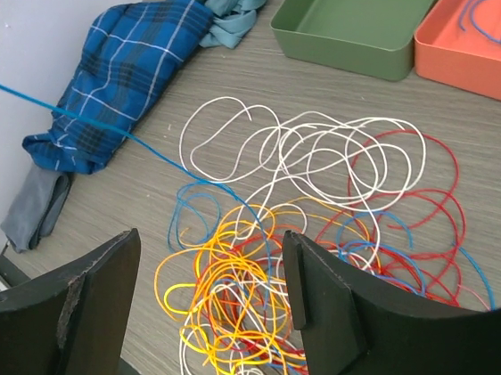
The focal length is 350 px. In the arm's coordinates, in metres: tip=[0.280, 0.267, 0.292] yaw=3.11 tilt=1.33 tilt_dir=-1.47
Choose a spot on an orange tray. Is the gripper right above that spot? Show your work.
Orange tray: pixel (459, 58)
Spot straight below the gripper: (333, 312)
Gap right in the picture ≈ 0.163 m
Gap up in the picture ≈ 0.228 m
Picture right, in the arm's axes = (cos(yaw), sin(yaw)) = (cos(3.11), sin(3.11)) = (-1.000, 0.032)
Picture up, in the arm's axes = (-sin(yaw), cos(yaw)) = (-0.032, -1.000)
Move = gap right · picture right + gap up · picture up = 0.163 · (-1.000, 0.032) + 0.228 · (-0.032, -1.000) = (-0.170, -0.223) m
New position = tip + move = (0.280, 0.267) + (-0.170, -0.223) = (0.110, 0.044) m
Length of the move = √((-0.170)² + (-0.223)²) = 0.280 m
Lined up (within 0.02 m)? 0.280 ≥ 0.02, so no
